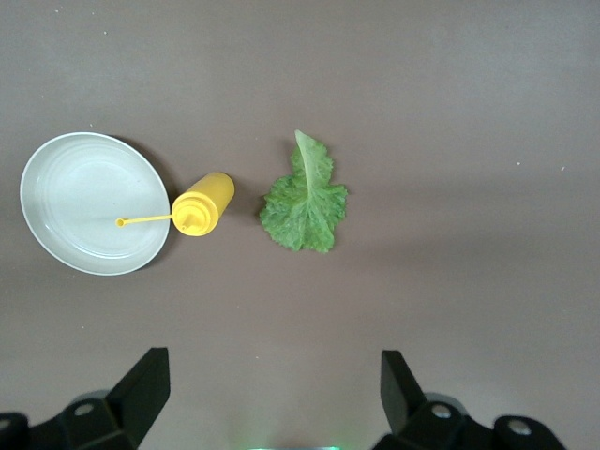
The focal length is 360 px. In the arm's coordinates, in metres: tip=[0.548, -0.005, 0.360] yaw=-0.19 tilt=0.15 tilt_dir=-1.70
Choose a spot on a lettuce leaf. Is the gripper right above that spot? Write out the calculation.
Lettuce leaf: pixel (304, 202)
Where the gripper would land: (289, 204)
Offset right in the picture ≈ 0.021 m
Offset up in the picture ≈ 0.002 m
Picture right, in the arm's axes = (cos(yaw), sin(yaw)) = (cos(-0.19), sin(-0.19)) = (0.982, -0.189)
Picture up, in the arm's axes = (-sin(yaw), cos(yaw)) = (0.189, 0.982)
Move = offset right × picture right + offset up × picture up = 0.021 × (0.982, -0.189) + 0.002 × (0.189, 0.982) = (0.021, -0.002) m
Goal = tip + move = (0.548, -0.005) + (0.021, -0.002) = (0.569, -0.007) m
Length of the move = √(0.021² + (-0.002)²) = 0.021 m
Lined up (within 0.02 m)? 0.021 ≥ 0.02, so no
